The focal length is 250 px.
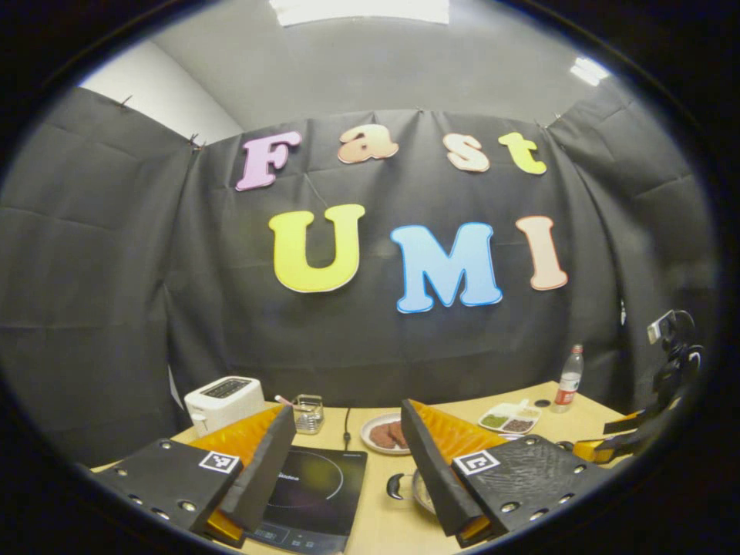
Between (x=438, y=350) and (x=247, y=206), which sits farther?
(x=247, y=206)

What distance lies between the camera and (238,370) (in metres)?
0.761

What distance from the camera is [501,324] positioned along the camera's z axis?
0.753m

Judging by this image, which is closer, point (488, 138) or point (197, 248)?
point (197, 248)

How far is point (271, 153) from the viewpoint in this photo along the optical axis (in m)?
0.914

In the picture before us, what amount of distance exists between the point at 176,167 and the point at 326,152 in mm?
814

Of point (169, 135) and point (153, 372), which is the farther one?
point (169, 135)

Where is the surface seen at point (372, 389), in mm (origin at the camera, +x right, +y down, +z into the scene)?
(15, 426, 749)

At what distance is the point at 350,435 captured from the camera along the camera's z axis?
0.506 meters

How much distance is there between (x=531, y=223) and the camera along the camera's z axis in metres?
0.799

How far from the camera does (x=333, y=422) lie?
2.005 feet

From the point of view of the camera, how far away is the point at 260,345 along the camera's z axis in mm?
770

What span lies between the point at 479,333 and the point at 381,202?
0.616m

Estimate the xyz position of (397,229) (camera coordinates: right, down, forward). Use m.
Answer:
(0.094, -0.185, 0.819)

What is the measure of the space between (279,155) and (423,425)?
1145mm

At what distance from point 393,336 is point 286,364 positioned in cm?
38.2

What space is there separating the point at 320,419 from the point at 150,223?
42.37 inches

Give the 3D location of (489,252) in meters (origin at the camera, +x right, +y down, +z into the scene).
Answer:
(0.420, -0.100, 0.793)

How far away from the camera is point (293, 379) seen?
29.79 inches

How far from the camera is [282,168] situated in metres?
0.893

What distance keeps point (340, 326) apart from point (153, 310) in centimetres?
73.3
